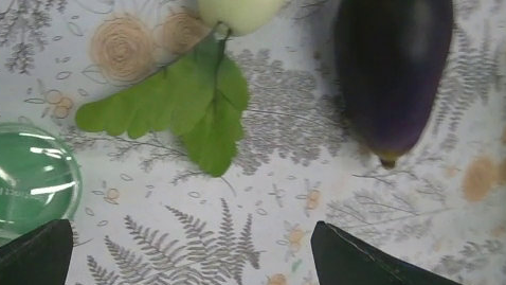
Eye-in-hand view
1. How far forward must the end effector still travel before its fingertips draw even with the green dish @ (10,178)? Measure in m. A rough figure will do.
Around 0.07 m to go.
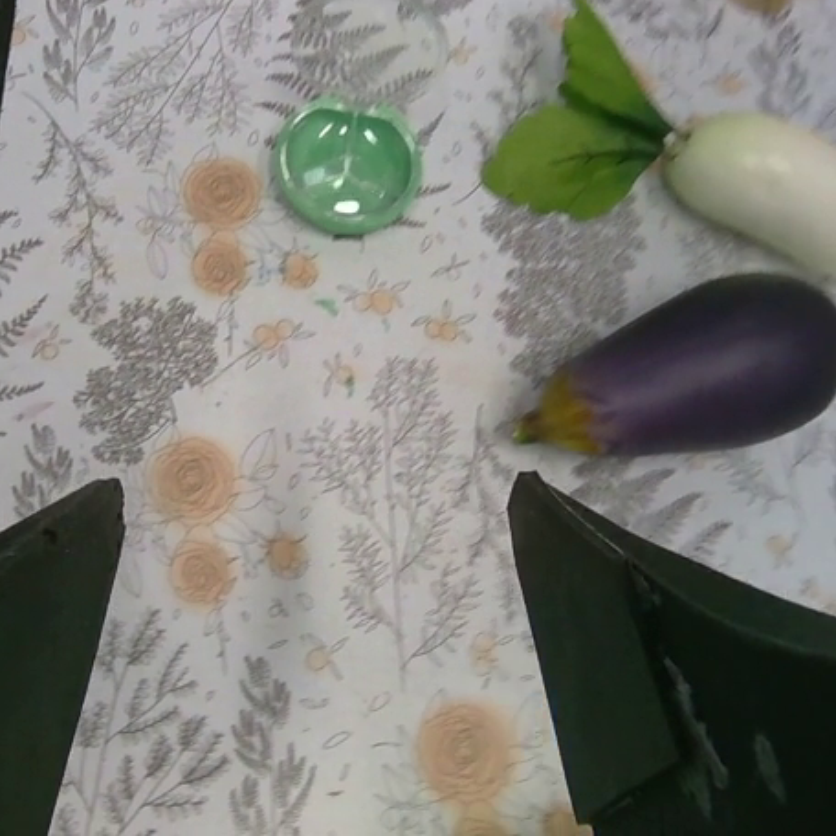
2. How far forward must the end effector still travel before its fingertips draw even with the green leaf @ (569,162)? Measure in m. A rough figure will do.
Around 0.26 m to go.
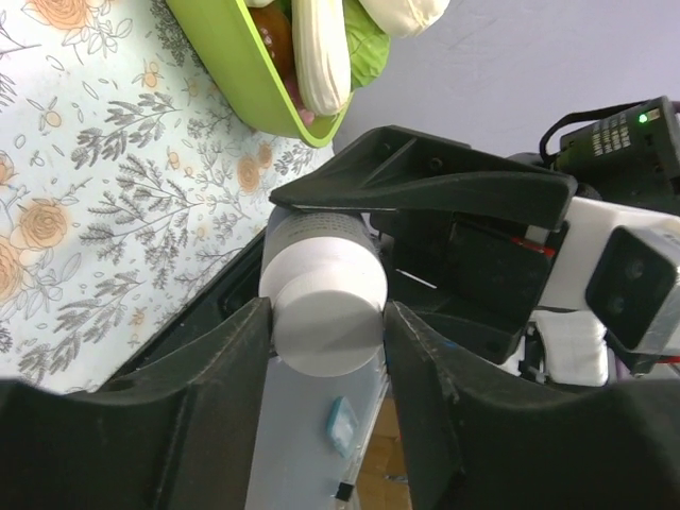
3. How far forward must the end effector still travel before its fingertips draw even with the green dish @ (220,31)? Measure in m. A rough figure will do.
Around 0.25 m to go.
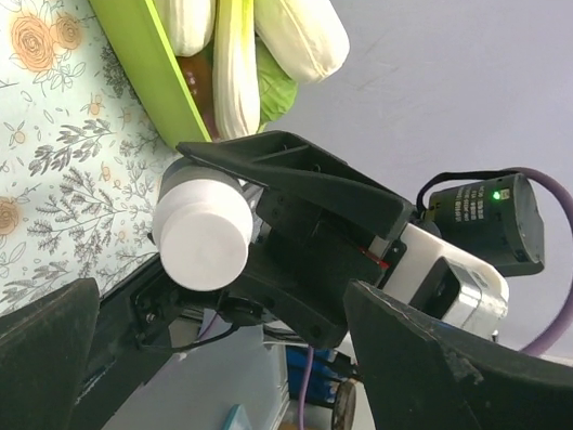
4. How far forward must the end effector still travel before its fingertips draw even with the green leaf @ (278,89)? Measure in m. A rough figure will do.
Around 0.34 m to go.
